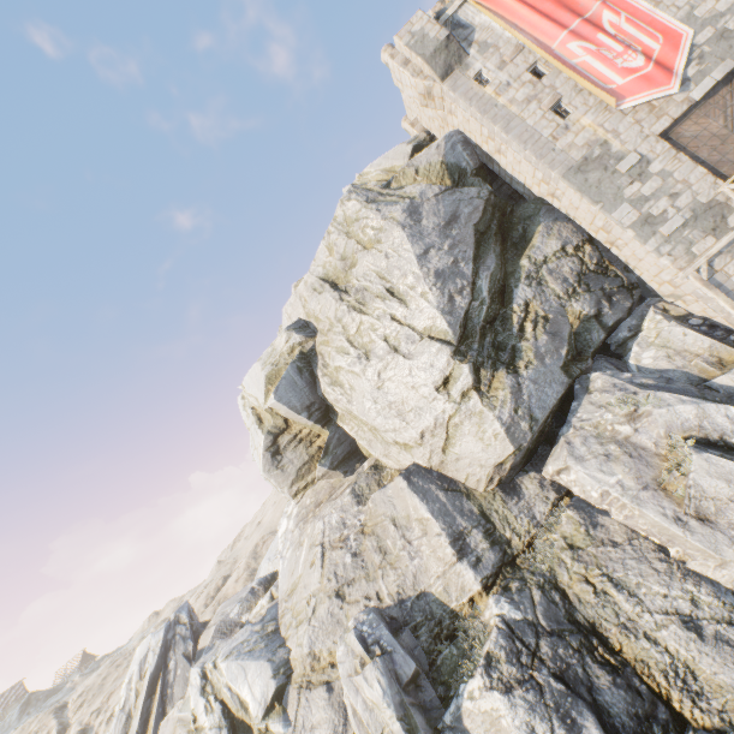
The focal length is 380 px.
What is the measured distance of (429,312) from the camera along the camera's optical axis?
47.7ft

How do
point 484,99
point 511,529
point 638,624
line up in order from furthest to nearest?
point 484,99
point 511,529
point 638,624

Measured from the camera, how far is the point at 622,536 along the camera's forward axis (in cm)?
1119

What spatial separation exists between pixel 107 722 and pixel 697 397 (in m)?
39.0

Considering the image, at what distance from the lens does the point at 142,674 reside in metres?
19.6

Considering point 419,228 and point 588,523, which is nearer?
point 588,523

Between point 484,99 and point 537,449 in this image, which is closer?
point 537,449

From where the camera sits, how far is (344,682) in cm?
1103

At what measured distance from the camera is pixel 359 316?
17.1 m

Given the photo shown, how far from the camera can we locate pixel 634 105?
45.3 ft

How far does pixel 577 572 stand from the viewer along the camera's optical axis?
11151 millimetres

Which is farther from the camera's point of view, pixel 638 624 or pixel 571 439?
pixel 571 439

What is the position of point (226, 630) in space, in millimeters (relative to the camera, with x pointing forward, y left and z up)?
(18540, 6827, -12773)

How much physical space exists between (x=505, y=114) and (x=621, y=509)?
14.7 meters

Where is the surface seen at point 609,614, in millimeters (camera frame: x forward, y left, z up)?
(10193, -6457, -6591)

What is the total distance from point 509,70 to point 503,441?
1445cm

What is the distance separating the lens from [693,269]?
12.6 meters

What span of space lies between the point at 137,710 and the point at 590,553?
71.8ft

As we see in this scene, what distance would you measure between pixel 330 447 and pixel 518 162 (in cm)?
1519

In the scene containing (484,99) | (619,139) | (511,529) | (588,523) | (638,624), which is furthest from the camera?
(484,99)

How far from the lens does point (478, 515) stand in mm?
13473

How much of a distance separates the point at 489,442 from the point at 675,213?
32.8 ft

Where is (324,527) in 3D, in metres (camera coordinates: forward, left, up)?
(17.08, 1.88, -7.18)
